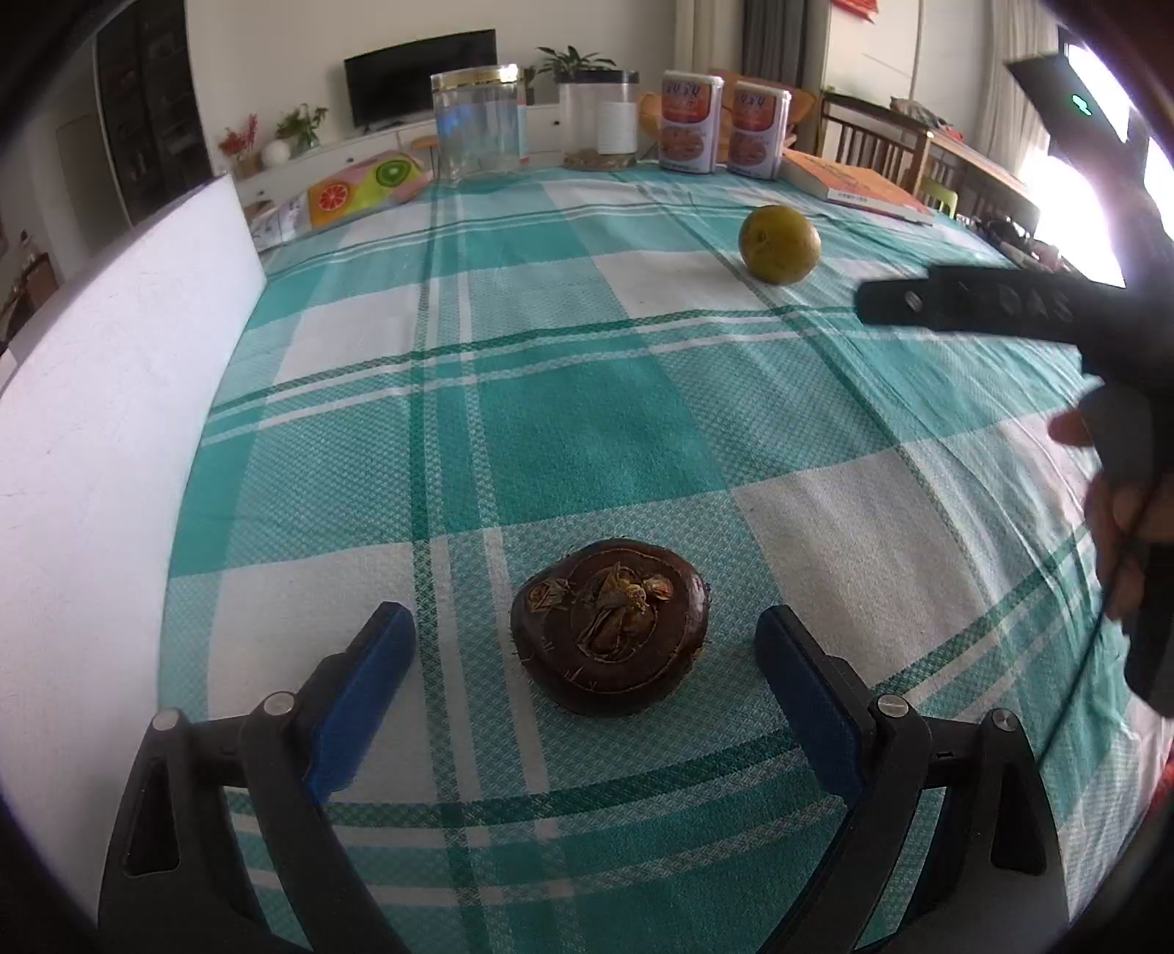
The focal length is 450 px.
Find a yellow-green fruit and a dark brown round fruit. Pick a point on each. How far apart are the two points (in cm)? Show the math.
Yellow-green fruit: pixel (776, 240), depth ≈ 20.6 cm
Dark brown round fruit: pixel (609, 627), depth ≈ 9.3 cm
Offset in the image plane ≈ 19.4 cm
Depth offset = 20.6 - 9.3 = 11.3 cm
Total distance = √(offset in the image plane² + depth offset²) = √(19.4² + 11.3²) = 22.5 cm
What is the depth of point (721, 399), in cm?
16.5
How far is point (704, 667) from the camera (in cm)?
10.7
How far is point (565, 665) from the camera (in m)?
0.09
